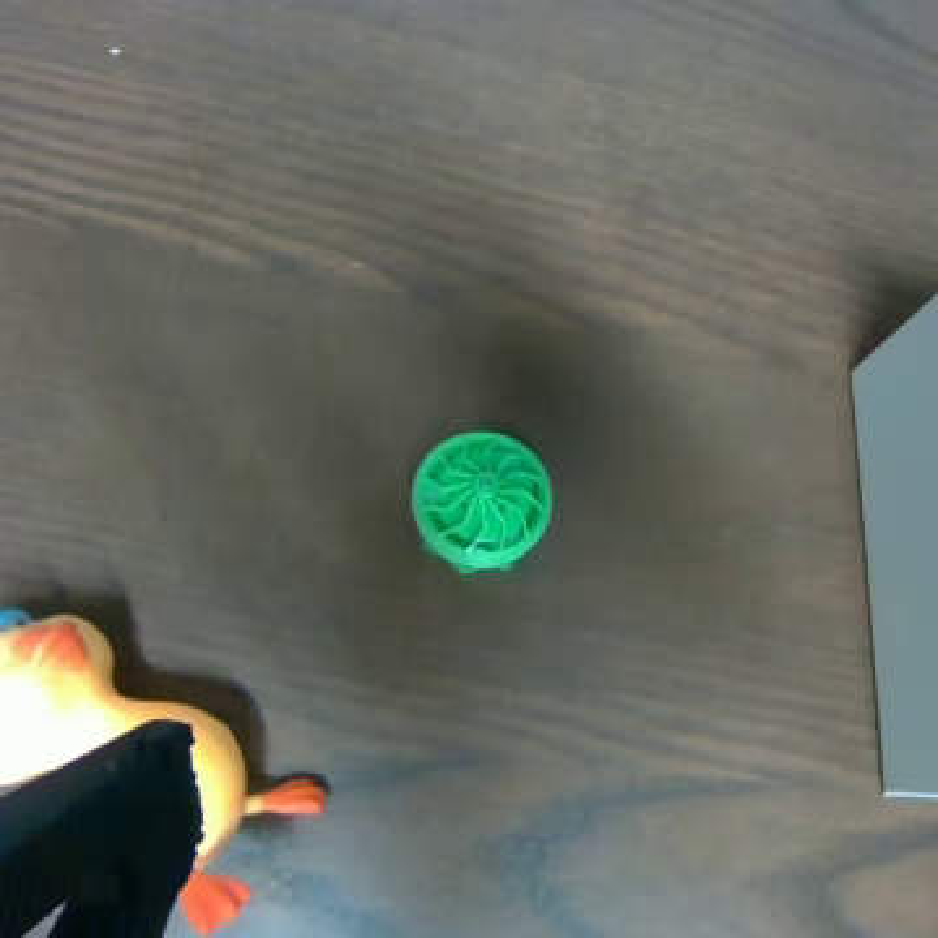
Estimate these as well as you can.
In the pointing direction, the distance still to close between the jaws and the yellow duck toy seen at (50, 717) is 12 cm.
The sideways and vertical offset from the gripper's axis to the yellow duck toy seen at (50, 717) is 16 cm to the left and 10 cm down.
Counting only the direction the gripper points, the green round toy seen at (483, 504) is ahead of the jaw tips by 20 cm.
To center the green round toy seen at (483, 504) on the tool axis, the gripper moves 4 cm to the left and 7 cm down.
